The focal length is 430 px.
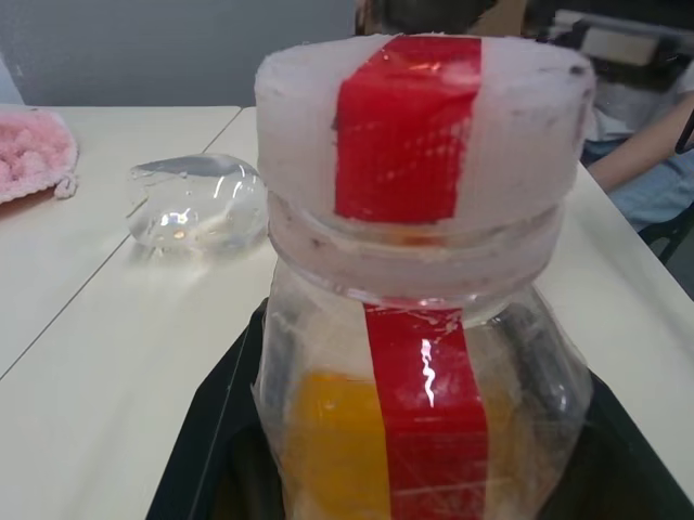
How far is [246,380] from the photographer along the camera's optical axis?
6.7 cm

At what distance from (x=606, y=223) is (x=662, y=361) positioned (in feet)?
0.470

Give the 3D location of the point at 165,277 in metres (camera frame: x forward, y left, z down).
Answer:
(0.300, 0.129, 0.013)

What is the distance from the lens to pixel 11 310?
277 mm

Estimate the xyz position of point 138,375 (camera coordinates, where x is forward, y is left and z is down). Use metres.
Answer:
(0.233, 0.115, 0.064)

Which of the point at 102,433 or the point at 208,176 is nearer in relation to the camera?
the point at 102,433

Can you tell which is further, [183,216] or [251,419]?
[183,216]

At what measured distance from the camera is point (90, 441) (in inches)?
7.95

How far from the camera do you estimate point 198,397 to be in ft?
0.214

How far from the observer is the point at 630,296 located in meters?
0.275

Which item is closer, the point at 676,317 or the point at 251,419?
the point at 251,419

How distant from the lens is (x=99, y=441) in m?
0.202

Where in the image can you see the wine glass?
(195,204)

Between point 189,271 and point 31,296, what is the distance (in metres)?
0.105

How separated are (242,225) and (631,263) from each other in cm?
28.0

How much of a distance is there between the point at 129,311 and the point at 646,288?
13.33 inches

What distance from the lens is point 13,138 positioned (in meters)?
0.435

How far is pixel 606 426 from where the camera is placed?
0.063 meters
